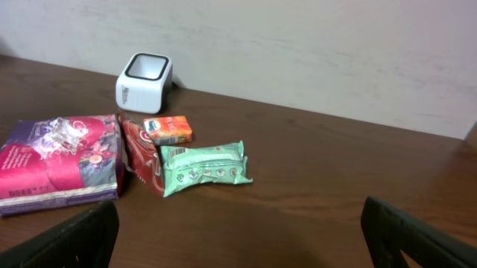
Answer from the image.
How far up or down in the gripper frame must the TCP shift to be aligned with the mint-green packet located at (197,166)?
It's 102 mm down in the gripper's frame.
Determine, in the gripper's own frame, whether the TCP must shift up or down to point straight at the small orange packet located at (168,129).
Shift down.
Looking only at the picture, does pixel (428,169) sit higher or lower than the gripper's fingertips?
In the picture, pixel (428,169) appears higher than the gripper's fingertips.
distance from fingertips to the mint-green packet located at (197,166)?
The gap is 232 mm.
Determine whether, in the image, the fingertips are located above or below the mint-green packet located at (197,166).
In the image, the fingertips are below the mint-green packet located at (197,166).
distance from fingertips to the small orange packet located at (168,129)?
The gap is 321 mm.
